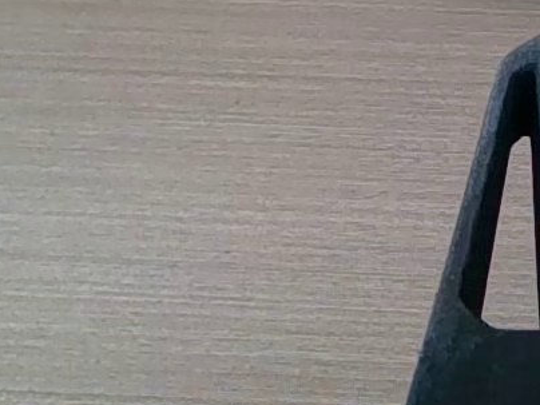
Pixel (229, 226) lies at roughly 29.6 cm from the camera.
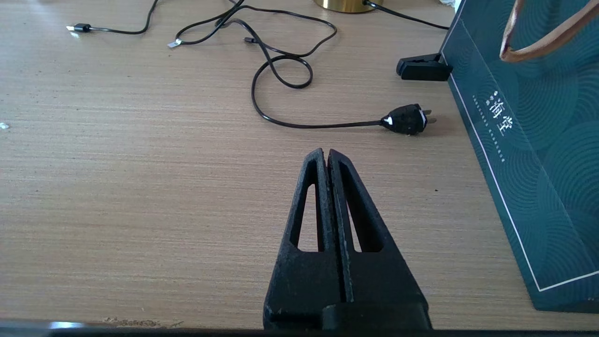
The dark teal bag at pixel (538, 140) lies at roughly 24.4 cm from the camera.
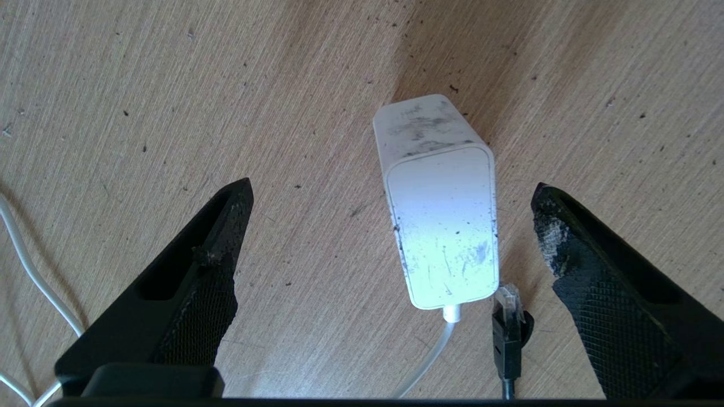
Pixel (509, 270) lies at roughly 16.0 cm from the camera.
